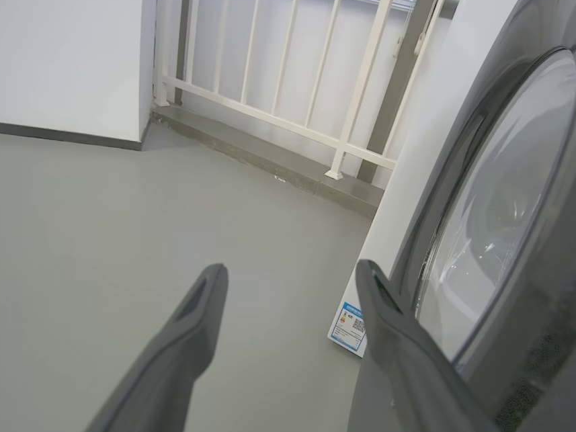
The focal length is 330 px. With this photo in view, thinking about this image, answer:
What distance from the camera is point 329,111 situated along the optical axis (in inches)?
53.71

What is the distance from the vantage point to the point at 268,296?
2.620 feet

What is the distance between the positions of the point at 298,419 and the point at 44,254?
647mm

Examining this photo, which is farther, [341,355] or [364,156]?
[364,156]

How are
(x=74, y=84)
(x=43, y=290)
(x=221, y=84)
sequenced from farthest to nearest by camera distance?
(x=221, y=84)
(x=74, y=84)
(x=43, y=290)

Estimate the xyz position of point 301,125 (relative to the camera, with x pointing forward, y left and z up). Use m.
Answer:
(1.424, -0.058, 0.394)

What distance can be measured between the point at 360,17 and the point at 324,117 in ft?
1.296

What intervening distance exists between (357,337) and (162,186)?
83.2cm

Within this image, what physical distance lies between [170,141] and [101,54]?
0.461 m

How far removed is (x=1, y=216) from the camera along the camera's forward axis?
81.3 cm

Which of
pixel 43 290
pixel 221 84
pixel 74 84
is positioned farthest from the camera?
pixel 221 84

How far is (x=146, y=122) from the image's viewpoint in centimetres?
148.3

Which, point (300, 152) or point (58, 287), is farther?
point (300, 152)

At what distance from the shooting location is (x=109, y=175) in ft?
3.702

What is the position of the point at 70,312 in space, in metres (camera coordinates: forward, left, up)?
(0.632, 0.415, -0.185)

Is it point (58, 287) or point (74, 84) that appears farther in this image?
point (74, 84)

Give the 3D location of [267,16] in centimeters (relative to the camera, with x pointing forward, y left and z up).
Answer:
(134.2, 8.7, 82.7)

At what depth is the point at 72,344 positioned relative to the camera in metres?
0.576

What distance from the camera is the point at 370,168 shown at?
1.404m

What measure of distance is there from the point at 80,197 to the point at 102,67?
20.06 inches

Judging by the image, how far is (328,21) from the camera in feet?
4.132

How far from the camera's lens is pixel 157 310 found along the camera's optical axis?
26.84 inches

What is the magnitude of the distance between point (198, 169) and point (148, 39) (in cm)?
53.7
